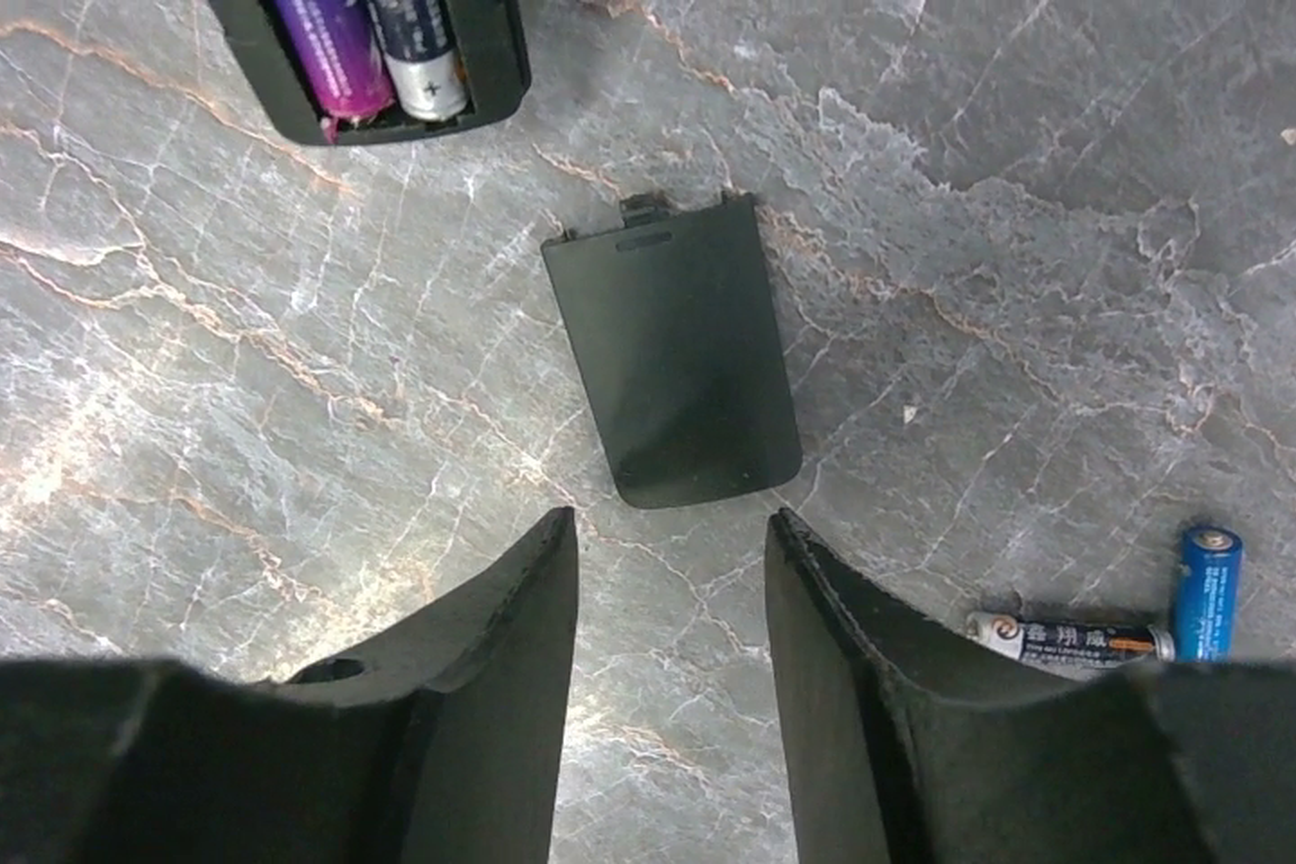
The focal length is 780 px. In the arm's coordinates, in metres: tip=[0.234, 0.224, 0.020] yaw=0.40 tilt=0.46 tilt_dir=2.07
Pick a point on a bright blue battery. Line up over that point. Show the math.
Bright blue battery: at (1210, 544)
Where the gripper would land: (675, 496)
Error right in the image ≈ 0.107 m
Error up in the image ≈ -0.006 m
Image right, in the arm's axes = (cos(yaw), sin(yaw)) = (cos(0.40), sin(0.40)) = (0.921, 0.389)
Image up, in the arm's axes = (-sin(yaw), cos(yaw)) = (-0.389, 0.921)
Move = error right * image right + error up * image up = 0.107 * (0.921, 0.389) + (-0.006) * (-0.389, 0.921) = (0.101, 0.036) m
New position = tip + move = (0.234, 0.224) + (0.101, 0.036) = (0.335, 0.260) m
Distance to move = sqrt(0.101^2 + 0.036^2) = 0.107 m
Lined up to begin with (within 0.02 m)? 0.107 >= 0.02, so no
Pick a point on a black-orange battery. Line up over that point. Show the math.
Black-orange battery: at (1046, 643)
Where the gripper would land: (675, 496)
Error right in the image ≈ 0.079 m
Error up in the image ≈ -0.031 m
Image right, in the arm's axes = (cos(yaw), sin(yaw)) = (cos(0.40), sin(0.40)) = (0.921, 0.389)
Image up, in the arm's axes = (-sin(yaw), cos(yaw)) = (-0.389, 0.921)
Move = error right * image right + error up * image up = 0.079 * (0.921, 0.389) + (-0.031) * (-0.389, 0.921) = (0.085, 0.002) m
New position = tip + move = (0.234, 0.224) + (0.085, 0.002) = (0.319, 0.226) m
Distance to move = sqrt(0.085^2 + 0.002^2) = 0.085 m
Lined up to begin with (within 0.02 m)? 0.085 >= 0.02, so no
